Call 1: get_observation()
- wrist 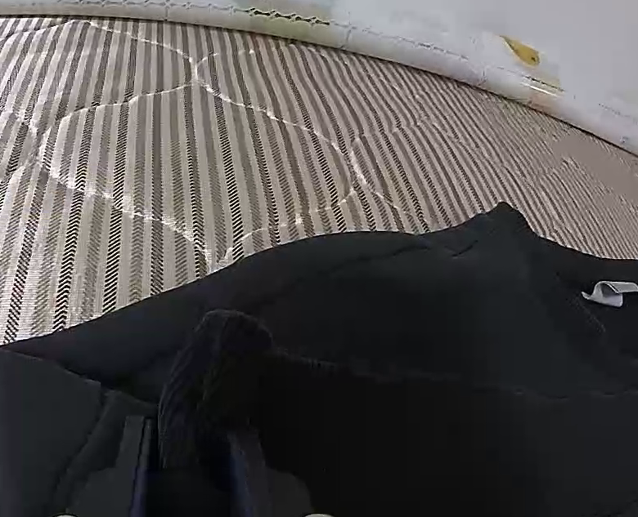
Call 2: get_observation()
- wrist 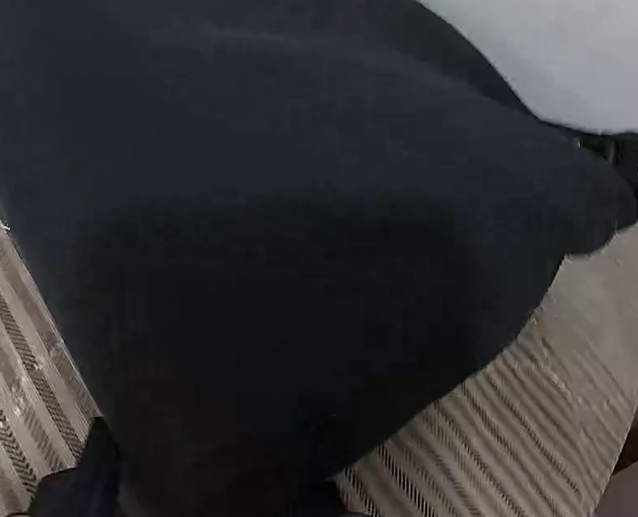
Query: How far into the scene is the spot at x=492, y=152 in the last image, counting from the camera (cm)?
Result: 14.1
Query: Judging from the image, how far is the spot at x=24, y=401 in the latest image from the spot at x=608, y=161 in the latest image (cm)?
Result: 21.4
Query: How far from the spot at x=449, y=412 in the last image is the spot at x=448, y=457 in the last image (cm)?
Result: 1.8
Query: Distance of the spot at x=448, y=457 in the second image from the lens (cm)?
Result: 16.8
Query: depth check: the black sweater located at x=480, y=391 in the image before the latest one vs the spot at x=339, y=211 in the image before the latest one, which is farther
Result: spot at x=339, y=211 in the image before the latest one
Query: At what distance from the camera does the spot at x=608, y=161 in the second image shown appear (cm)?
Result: 16.5
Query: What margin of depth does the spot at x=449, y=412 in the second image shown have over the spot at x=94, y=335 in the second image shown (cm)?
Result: 8.3
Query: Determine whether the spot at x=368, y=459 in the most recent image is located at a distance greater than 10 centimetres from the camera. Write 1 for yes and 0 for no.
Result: 1
